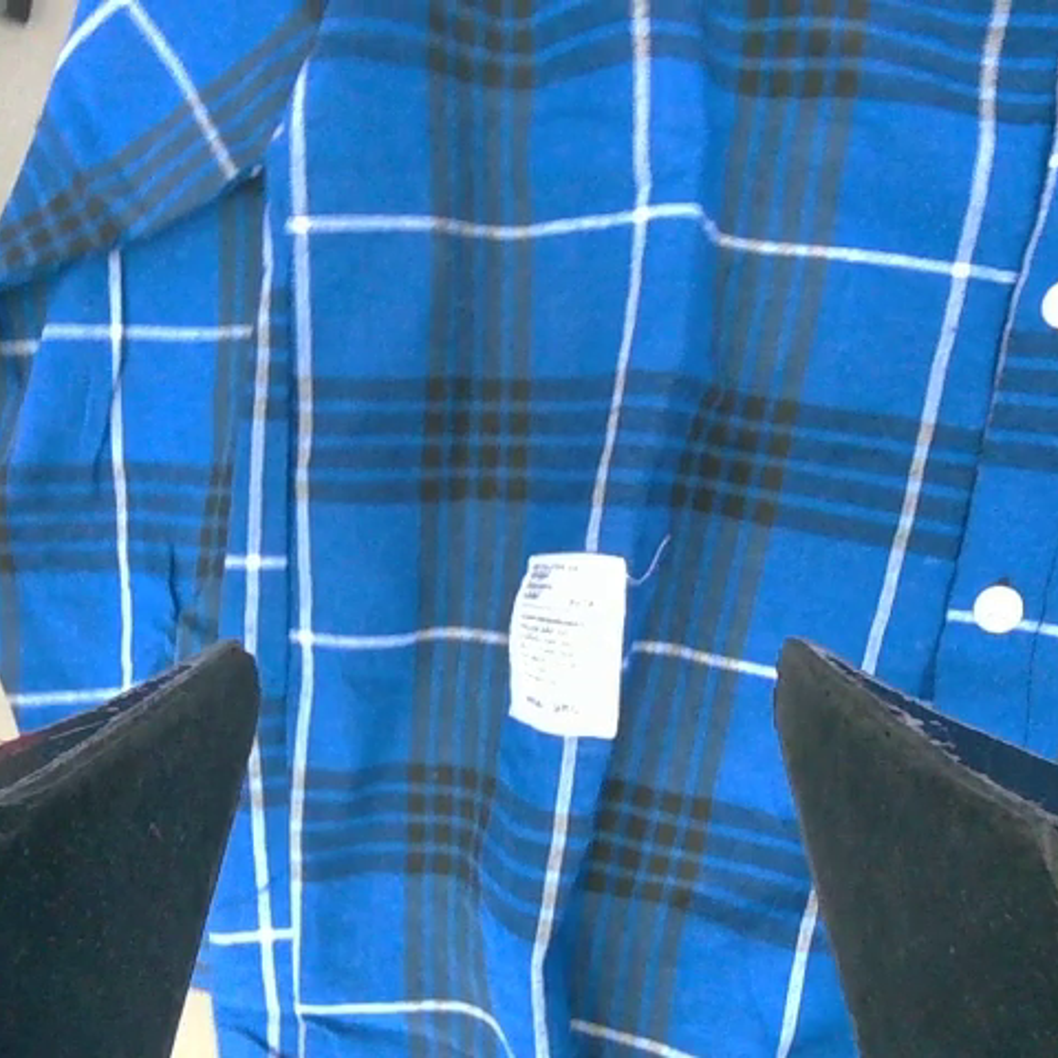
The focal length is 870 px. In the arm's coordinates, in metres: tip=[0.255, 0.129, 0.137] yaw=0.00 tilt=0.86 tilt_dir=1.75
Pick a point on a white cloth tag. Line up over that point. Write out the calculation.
White cloth tag: pixel (567, 616)
Spot straight below the gripper: (583, 599)
Error right in the picture ≈ -0.005 m
Error up in the picture ≈ -0.006 m
Picture right, in the arm's axes = (cos(yaw), sin(yaw)) = (cos(0.00), sin(0.00)) = (1.000, 0.000)
Picture up, in the arm's axes = (-sin(yaw), cos(yaw)) = (0.000, 1.000)
Move = error right × picture right + error up × picture up = -0.005 × (1.000, 0.000) + (-0.006) × (0.000, 1.000) = (-0.005, -0.006) m
Target = tip + move = (0.255, 0.129) + (-0.005, -0.006) = (0.250, 0.123) m
Distance to move = √((-0.005)² + (-0.006)²) = 0.008 m
Already lined up (within 0.02 m)? 0.008 < 0.02, so yes
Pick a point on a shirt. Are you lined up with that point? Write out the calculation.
Shirt: pixel (823, 314)
Spot straight below the gripper: (583, 599)
Error right in the picture ≈ 0.065 m
Error up in the picture ≈ 0.082 m
Picture right, in the arm's axes = (cos(yaw), sin(yaw)) = (cos(0.00), sin(0.00)) = (1.000, 0.000)
Picture up, in the arm's axes = (-sin(yaw), cos(yaw)) = (0.000, 1.000)
Move = error right × picture right + error up × picture up = 0.065 × (1.000, 0.000) + 0.082 × (0.000, 1.000) = (0.065, 0.082) m
Target = tip + move = (0.255, 0.129) + (0.065, 0.082) = (0.320, 0.211) m
Distance to move = √(0.065² + 0.082²) = 0.105 m
Lined up (within 0.02 m)? 0.105 ≥ 0.02, so no
